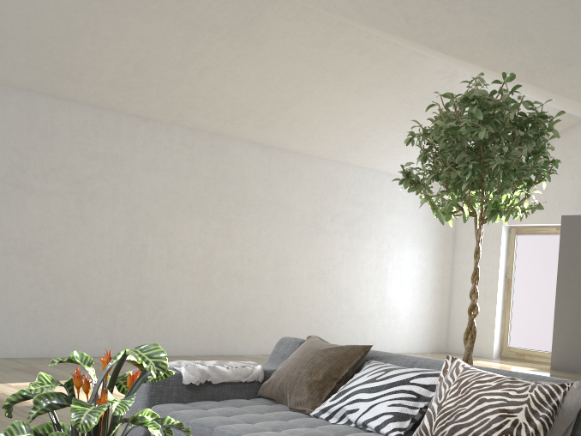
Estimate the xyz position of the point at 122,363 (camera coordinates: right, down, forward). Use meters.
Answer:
(-0.39, 0.34, 1.81)

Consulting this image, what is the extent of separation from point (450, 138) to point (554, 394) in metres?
1.38

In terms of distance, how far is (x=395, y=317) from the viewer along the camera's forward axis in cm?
1176

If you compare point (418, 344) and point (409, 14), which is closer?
point (409, 14)

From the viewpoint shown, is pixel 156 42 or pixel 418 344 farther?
pixel 418 344

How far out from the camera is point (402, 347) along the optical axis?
11.8 meters

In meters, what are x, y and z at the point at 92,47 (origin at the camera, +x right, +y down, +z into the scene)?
(-1.89, -1.63, 8.00)

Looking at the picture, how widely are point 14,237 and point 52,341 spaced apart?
3.83 feet

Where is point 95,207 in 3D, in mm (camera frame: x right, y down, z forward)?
(-2138, -96, 8919)

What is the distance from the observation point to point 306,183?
10745 millimetres

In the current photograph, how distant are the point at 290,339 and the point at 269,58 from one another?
513cm

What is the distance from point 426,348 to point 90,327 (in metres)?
5.63

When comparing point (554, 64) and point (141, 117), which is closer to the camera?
point (554, 64)

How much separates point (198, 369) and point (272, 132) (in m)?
6.82

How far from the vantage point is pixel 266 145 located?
10.4m

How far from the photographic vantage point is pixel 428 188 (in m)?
3.75

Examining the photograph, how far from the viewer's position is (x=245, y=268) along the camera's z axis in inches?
397

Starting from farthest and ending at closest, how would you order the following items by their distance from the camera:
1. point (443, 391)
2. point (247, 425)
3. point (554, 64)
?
point (554, 64) > point (247, 425) > point (443, 391)

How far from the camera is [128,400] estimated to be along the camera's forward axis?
167 cm

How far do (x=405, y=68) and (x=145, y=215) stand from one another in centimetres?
350

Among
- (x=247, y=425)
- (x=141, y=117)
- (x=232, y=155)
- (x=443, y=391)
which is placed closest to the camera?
(x=443, y=391)

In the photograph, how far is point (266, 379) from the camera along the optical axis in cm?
373

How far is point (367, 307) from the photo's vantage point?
11.4 metres
